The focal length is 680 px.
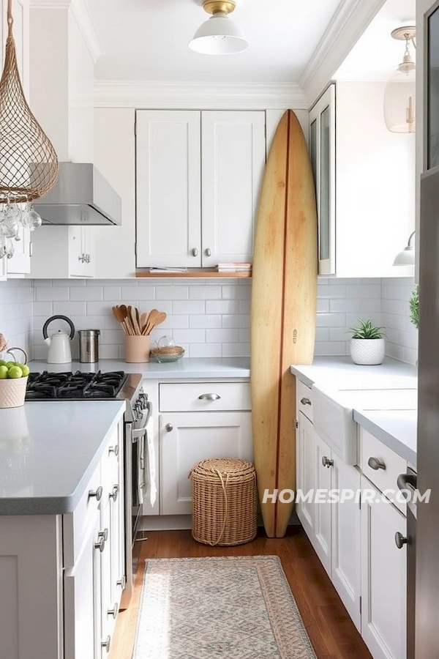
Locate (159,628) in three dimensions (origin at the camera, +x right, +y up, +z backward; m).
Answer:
(-0.24, -1.21, -2.74)

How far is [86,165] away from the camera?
257cm

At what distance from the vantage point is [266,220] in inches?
152

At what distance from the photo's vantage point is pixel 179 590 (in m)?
3.07

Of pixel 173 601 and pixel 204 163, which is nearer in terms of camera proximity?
pixel 173 601

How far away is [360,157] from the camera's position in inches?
133

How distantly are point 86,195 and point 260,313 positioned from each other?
5.17ft

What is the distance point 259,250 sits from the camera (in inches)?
151

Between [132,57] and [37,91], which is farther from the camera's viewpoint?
[132,57]

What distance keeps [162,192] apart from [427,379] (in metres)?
2.81

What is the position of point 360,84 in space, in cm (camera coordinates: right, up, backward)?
(69, 120, -333)

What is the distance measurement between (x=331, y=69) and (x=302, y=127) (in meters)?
0.66

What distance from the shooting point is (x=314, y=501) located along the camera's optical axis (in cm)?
317

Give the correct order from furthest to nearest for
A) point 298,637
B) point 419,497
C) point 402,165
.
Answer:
point 402,165
point 298,637
point 419,497

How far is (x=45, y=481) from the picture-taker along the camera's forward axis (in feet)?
5.16

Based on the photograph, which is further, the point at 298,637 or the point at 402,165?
the point at 402,165

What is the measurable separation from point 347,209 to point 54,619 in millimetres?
2494

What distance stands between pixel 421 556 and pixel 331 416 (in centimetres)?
126

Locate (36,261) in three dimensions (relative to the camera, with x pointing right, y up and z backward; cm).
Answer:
(-87, 32, -321)

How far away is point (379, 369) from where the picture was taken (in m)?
3.60

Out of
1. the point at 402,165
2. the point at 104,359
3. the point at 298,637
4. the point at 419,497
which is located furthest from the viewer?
the point at 104,359

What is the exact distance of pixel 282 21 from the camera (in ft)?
9.86

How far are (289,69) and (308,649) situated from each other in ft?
9.30
